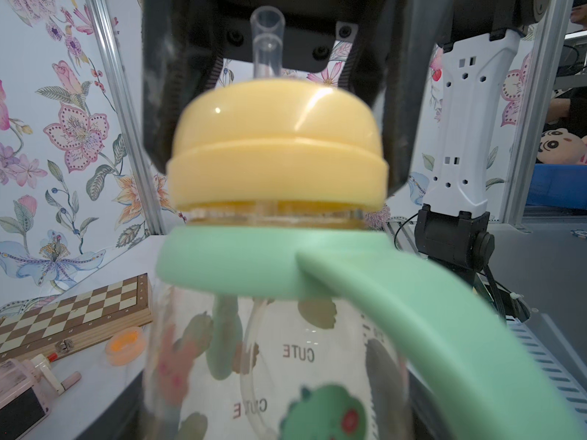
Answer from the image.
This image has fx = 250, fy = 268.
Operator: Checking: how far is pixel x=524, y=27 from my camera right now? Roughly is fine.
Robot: 11 in
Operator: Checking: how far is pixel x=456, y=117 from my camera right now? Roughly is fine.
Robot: 12 in
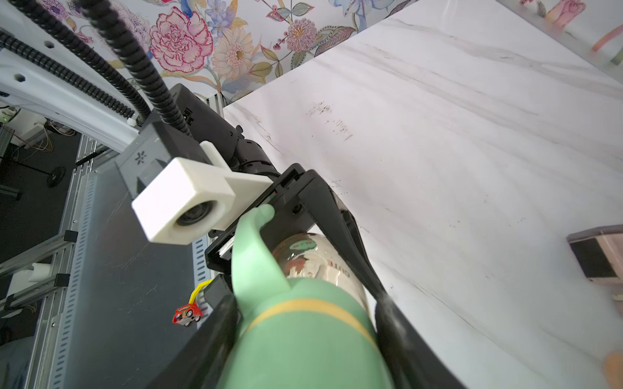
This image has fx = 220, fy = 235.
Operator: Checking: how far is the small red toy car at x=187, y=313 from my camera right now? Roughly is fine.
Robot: 16 in
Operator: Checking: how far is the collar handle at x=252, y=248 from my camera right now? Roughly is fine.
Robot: 4 in
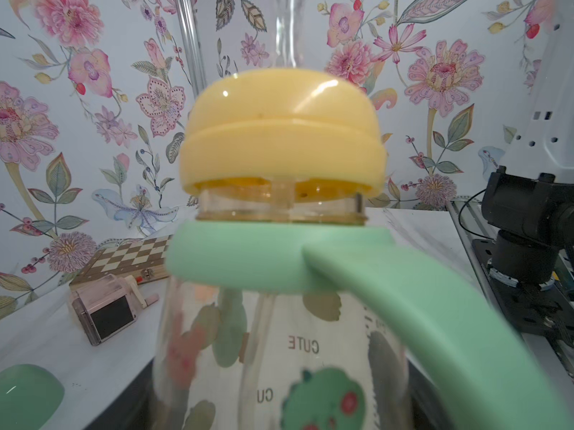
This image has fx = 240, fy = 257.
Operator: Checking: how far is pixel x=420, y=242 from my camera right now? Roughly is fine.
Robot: 18 in
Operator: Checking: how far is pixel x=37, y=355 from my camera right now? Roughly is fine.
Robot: 13 in
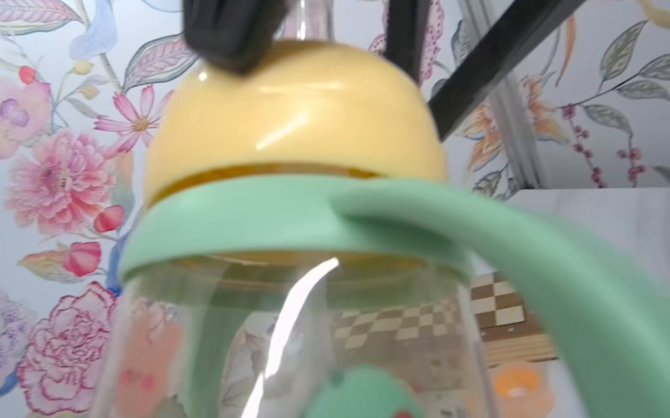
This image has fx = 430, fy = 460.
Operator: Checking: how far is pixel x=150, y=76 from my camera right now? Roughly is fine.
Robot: 21 in
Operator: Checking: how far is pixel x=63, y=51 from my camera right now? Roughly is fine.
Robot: 19 in
